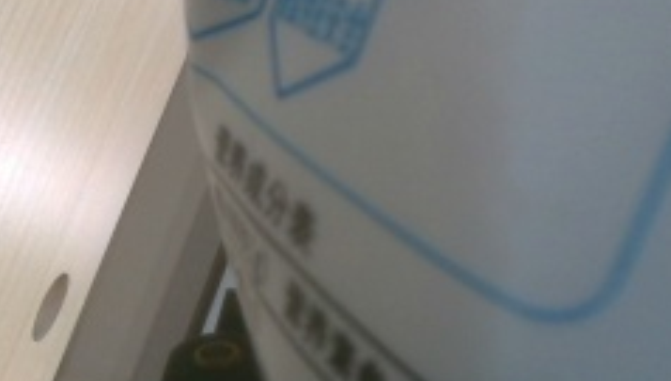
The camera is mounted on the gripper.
Along the viewing direction, how far away is pixel (x=153, y=18)? Use meters. Return JSON.
Answer:
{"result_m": 0.423}
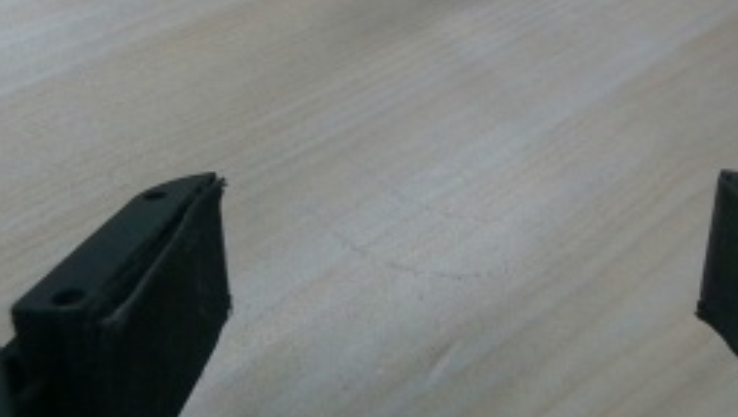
Along the viewing direction, how far away is pixel (x=444, y=234)? Use meters. Return JSON.
Answer:
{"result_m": 0.145}
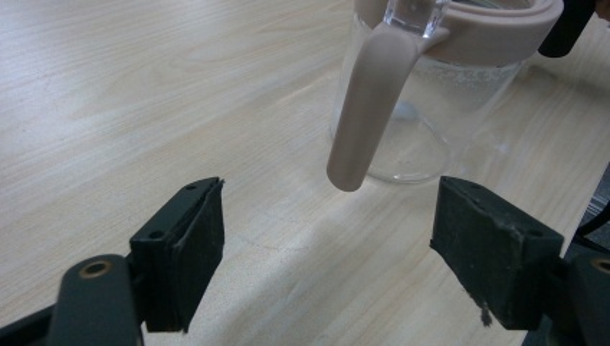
Along the viewing direction, how far away is pixel (x=548, y=82)? Use meters. Return JSON.
Answer:
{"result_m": 0.264}
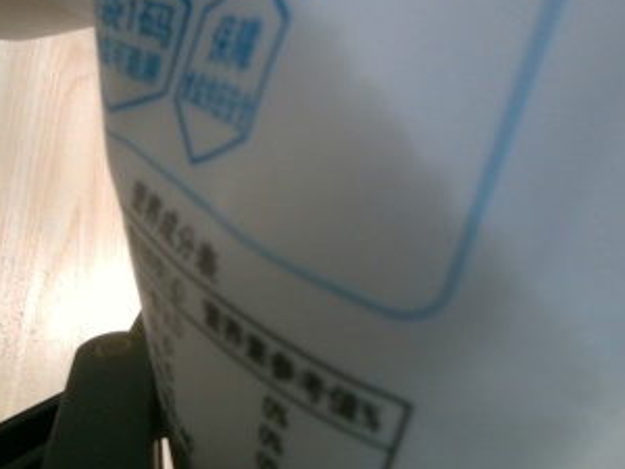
Along the viewing direction, how far away is pixel (x=34, y=105)? Use meters. Return JSON.
Answer:
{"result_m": 0.177}
